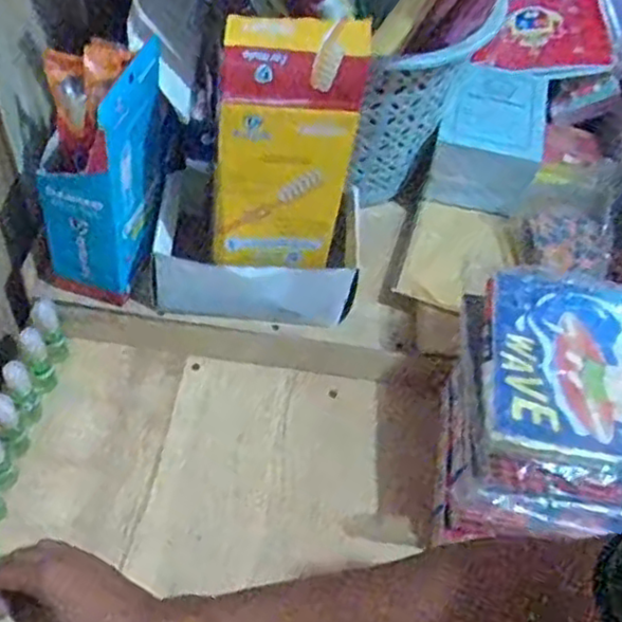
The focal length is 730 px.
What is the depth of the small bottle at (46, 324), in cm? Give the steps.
Endpoints: (39, 299), (54, 344)
Real size ≈ 4.2 cm
Size in pixels = √((54 − 39)² + (344 − 299)²) = 47 px
Depth = focal length × real size / size in pixels = 730 × 4.2 / 47 = 65.2 cm
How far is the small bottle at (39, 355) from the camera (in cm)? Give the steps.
Endpoints: (22, 329), (52, 388)
Real size ≈ 5.7 cm
Size in pixels = √((52 − 22)² + (388 − 329)²) = 66 px
Depth = focal length × real size / size in pixels = 730 × 5.7 / 66 = 63.0 cm
